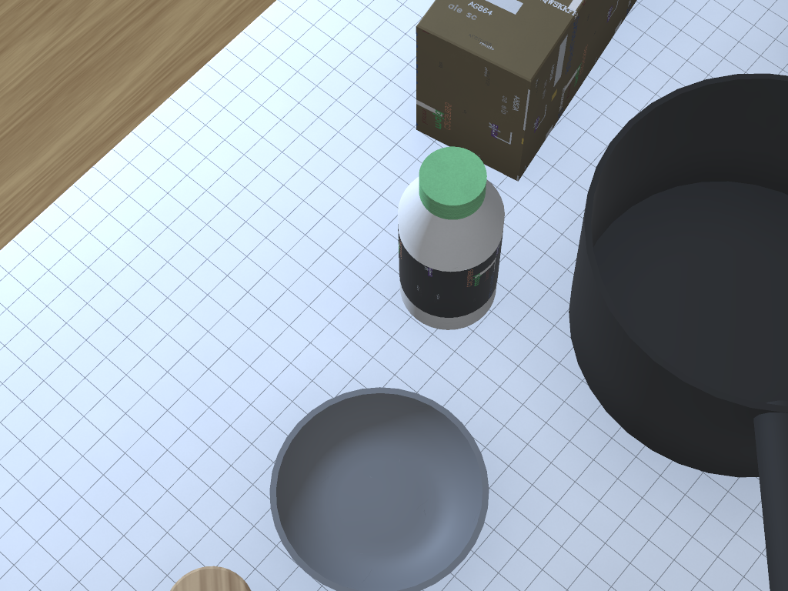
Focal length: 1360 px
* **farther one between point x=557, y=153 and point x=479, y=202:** point x=557, y=153
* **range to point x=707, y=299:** 27.2 inches
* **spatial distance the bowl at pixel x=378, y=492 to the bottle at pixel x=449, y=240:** 5.0 inches
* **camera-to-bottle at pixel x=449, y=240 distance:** 24.2 inches
